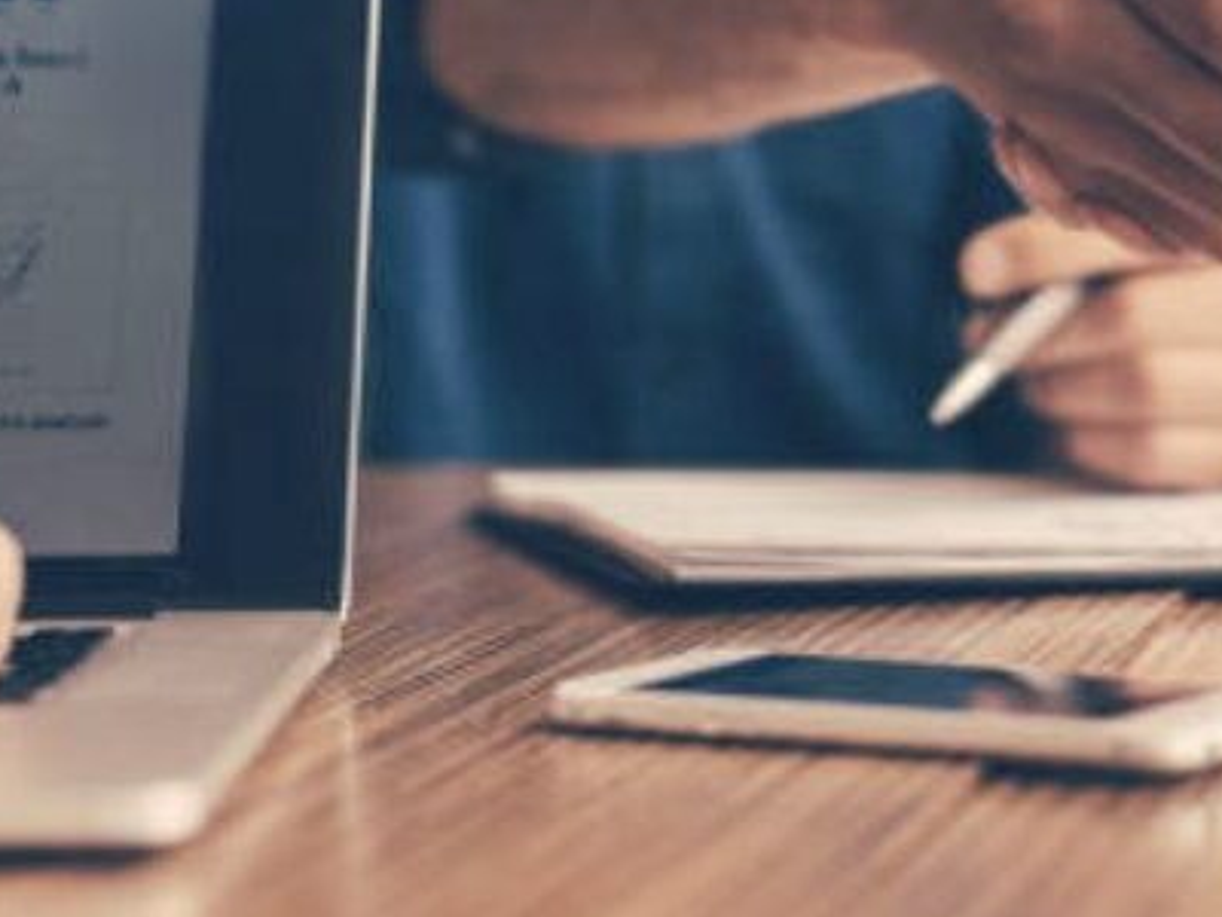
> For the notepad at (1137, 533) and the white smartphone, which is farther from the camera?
The notepad
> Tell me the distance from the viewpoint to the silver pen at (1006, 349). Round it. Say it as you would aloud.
Ninety-three centimetres
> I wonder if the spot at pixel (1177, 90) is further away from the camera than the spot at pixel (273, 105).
Yep
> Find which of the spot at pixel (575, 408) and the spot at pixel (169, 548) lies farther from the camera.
The spot at pixel (575, 408)
